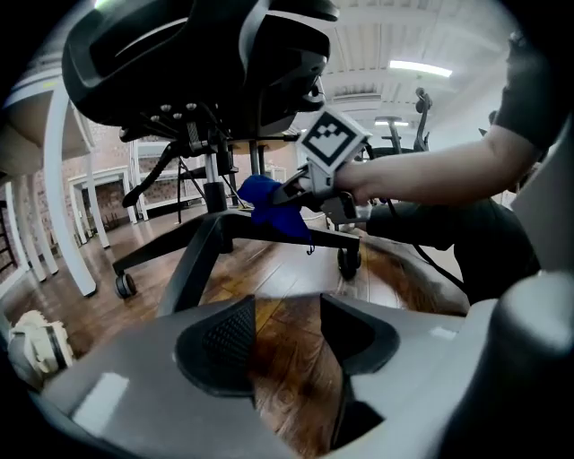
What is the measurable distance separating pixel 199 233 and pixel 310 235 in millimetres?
219

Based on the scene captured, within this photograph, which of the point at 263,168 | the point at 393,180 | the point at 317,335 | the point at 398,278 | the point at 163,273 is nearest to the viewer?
the point at 393,180

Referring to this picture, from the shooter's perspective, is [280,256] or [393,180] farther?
[280,256]

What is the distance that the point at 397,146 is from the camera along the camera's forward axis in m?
0.839

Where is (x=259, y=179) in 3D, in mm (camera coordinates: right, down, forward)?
(-50, -90, 236)

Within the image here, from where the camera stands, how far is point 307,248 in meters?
0.463

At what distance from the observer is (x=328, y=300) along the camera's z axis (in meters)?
0.081

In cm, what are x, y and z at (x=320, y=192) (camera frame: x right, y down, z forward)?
(4.5, -5.0, 17.7)

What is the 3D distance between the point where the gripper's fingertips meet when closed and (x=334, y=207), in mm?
137

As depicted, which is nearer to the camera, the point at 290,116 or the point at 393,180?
the point at 393,180

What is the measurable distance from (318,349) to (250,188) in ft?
0.935

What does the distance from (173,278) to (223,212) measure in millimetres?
194

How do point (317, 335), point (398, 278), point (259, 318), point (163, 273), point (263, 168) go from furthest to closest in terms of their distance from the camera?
1. point (263, 168)
2. point (163, 273)
3. point (398, 278)
4. point (259, 318)
5. point (317, 335)

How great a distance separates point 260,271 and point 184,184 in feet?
9.203

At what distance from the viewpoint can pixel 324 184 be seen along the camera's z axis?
16.7 centimetres

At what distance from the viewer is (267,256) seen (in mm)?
429

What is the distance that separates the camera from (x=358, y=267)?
0.306 m

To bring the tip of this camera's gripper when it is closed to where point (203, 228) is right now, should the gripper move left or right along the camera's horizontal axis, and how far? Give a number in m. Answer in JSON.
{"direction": "left", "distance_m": 0.172}

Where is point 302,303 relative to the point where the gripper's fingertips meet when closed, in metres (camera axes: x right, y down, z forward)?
(0.023, 0.094, 0.138)

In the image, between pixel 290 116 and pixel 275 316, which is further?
pixel 290 116

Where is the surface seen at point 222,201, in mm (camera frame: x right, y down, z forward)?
(-155, -68, 305)

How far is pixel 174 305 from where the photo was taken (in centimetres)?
10.7

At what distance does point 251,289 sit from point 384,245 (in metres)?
0.472

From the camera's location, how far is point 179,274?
142 mm

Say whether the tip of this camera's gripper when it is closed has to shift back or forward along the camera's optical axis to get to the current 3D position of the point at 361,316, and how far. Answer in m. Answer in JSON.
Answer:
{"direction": "back", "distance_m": 0.056}

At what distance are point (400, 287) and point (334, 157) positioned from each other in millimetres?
316

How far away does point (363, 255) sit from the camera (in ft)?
1.277
